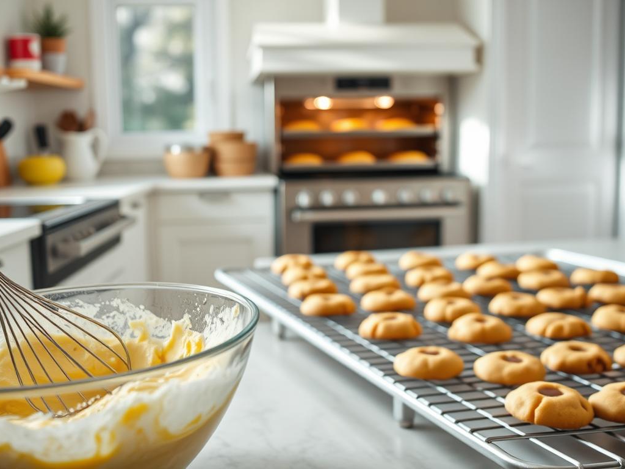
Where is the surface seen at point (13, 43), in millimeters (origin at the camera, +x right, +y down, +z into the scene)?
(-1211, -773, 2938)

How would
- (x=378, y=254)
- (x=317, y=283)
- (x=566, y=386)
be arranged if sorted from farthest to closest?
1. (x=378, y=254)
2. (x=317, y=283)
3. (x=566, y=386)

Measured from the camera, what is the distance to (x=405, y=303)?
125cm

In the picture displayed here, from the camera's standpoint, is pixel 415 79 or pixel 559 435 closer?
pixel 559 435

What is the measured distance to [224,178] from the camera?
3410mm

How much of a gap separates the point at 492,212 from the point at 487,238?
0.12 meters

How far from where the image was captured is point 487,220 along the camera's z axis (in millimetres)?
3296

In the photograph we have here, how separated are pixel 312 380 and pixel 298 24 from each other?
276cm

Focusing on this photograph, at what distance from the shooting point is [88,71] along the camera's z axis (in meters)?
3.67

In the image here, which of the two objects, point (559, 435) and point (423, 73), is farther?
point (423, 73)

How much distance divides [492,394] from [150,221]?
2.57 meters

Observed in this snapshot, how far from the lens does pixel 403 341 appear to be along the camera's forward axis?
104cm

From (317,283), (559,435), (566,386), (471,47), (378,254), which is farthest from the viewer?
(471,47)

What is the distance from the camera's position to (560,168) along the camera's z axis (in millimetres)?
3400

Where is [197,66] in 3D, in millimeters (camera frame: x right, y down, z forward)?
(-601, -879, 3779)

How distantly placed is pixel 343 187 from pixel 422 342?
7.16 feet

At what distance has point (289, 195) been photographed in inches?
124

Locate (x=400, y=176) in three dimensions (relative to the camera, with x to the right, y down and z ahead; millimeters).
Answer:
(439, -290, 3586)

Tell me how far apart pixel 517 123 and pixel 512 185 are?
285 millimetres

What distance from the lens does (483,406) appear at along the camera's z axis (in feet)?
2.50

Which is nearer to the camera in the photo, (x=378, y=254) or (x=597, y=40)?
(x=378, y=254)

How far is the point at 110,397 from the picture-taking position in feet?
1.58

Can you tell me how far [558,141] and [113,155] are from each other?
222 cm
